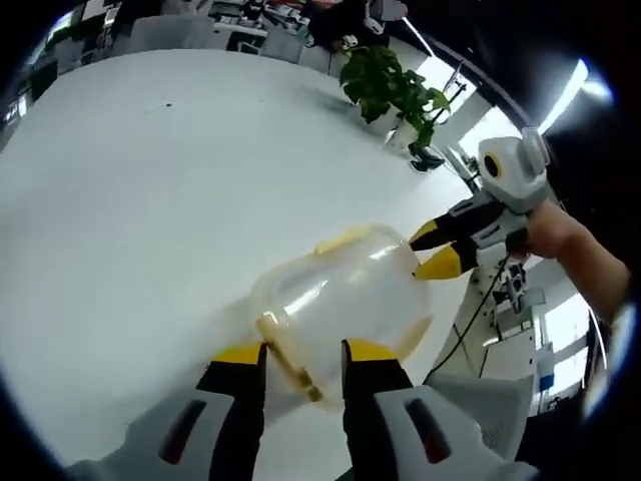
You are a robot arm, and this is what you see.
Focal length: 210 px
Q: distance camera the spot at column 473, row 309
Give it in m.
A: around 2.032 meters
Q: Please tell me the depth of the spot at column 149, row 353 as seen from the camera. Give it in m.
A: around 0.114 meters
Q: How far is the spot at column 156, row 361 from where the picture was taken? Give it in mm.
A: around 114 millimeters
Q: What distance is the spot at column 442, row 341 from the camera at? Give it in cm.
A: around 28.6 centimeters
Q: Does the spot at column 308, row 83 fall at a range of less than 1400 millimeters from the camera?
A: yep
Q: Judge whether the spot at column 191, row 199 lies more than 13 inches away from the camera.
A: nope
